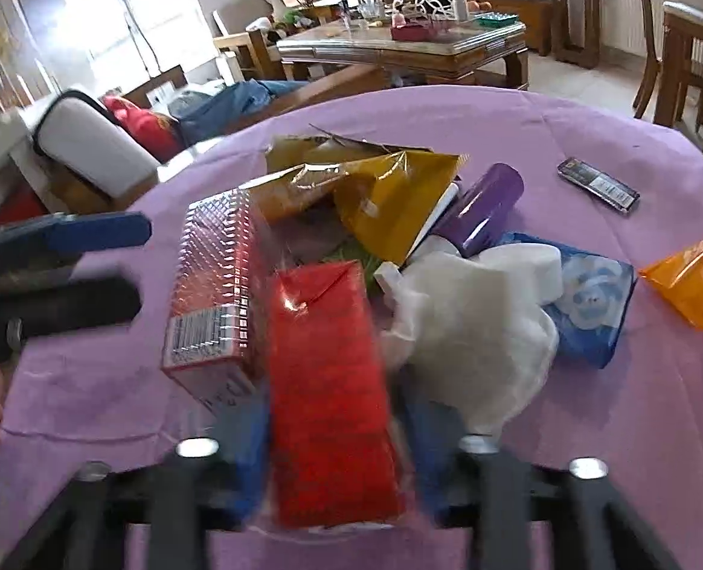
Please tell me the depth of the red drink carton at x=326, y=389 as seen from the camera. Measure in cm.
9.6
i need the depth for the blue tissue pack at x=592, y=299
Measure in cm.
12.6
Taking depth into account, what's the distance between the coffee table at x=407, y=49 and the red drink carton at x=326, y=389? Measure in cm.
168.1
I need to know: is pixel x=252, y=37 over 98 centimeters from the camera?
yes
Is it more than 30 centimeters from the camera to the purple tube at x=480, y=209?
no
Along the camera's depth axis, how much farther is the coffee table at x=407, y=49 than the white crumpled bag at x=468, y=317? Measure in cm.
126.7
